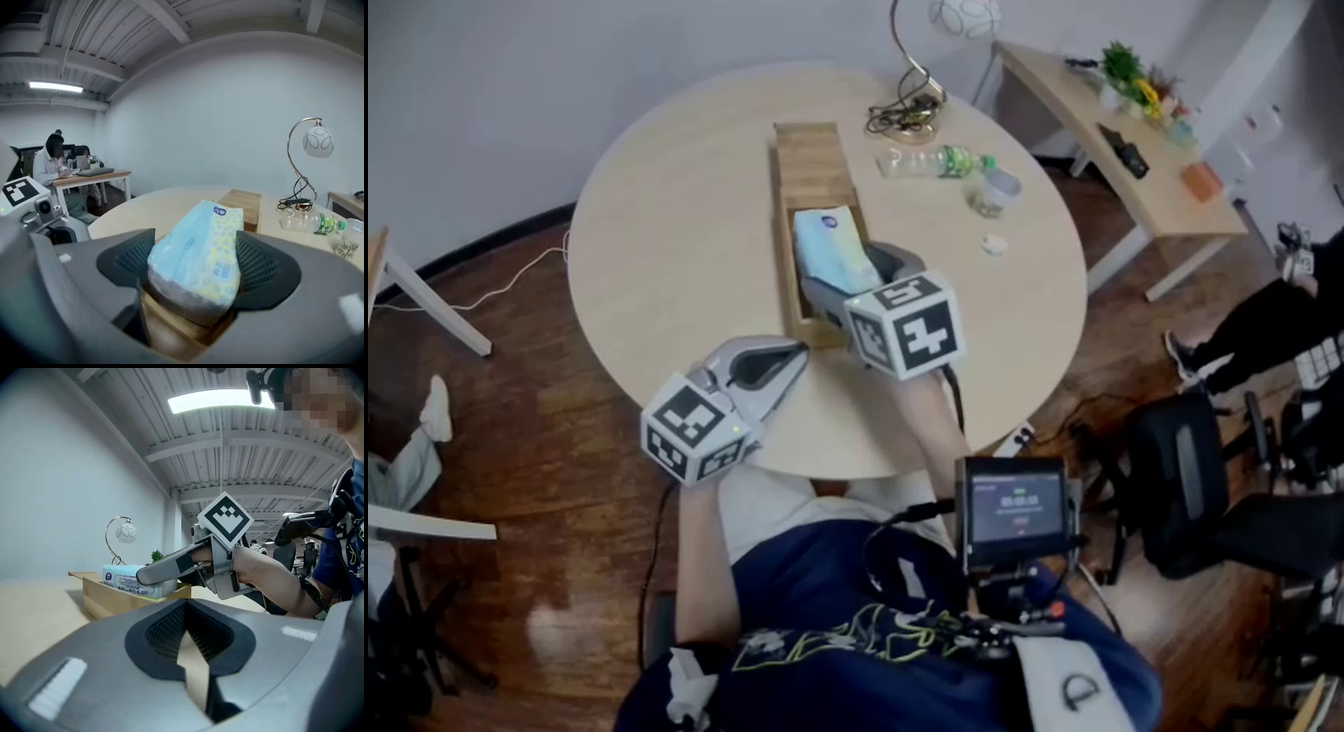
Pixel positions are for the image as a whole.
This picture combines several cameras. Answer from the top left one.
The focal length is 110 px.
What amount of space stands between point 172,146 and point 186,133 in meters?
0.263

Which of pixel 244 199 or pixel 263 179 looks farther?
pixel 263 179

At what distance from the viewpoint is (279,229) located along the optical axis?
9.17 inches

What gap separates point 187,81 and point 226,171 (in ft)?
4.385

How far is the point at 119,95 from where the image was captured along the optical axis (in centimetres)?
210.5

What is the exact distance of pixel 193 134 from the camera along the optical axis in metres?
1.234

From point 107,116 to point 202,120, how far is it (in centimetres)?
314.0

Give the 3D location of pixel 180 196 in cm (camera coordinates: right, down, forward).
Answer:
(-0.9, 7.1, 52.0)

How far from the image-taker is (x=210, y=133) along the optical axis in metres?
1.121

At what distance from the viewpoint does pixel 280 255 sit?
0.036 m

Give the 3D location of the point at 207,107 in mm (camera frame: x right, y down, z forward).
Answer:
(286, -870, 1063)

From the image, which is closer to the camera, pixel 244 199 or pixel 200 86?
pixel 244 199

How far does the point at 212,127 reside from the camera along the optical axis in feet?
3.558

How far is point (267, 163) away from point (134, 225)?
1165mm

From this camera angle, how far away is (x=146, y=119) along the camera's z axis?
1.652 meters

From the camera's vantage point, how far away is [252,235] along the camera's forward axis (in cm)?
6.6

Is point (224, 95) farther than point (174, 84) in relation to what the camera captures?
No

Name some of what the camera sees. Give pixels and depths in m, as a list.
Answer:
- desk (95,179): 0.886 m
- box (243,200): 0.275 m
- pack (199,253): 0.076 m
